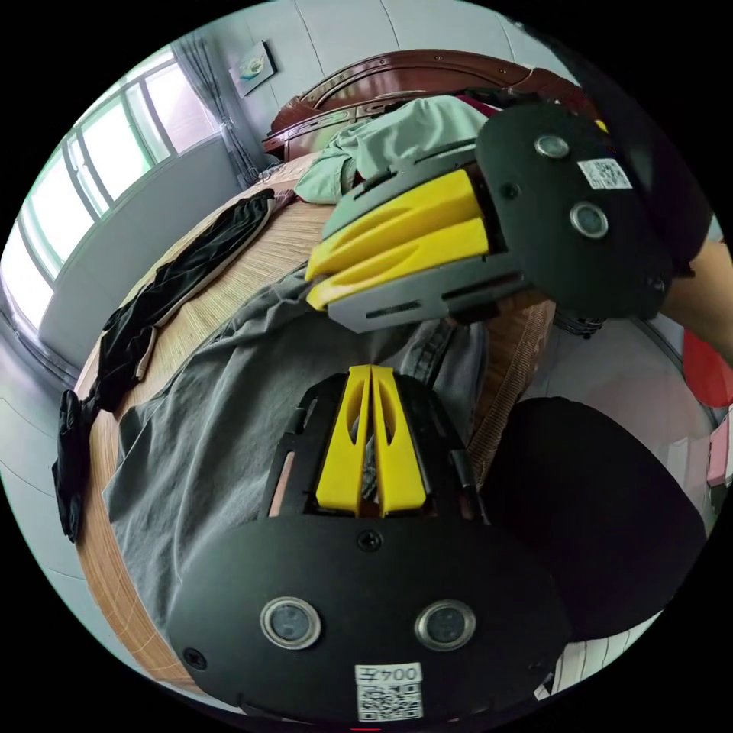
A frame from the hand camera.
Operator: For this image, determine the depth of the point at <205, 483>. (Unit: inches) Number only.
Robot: 6.5
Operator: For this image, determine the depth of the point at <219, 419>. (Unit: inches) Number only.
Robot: 7.4
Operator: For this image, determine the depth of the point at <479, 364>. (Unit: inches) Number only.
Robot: 6.6
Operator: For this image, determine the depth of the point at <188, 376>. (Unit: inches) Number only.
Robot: 8.9
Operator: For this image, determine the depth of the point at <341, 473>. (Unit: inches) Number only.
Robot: 2.7
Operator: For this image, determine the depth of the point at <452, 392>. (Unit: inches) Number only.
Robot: 6.1
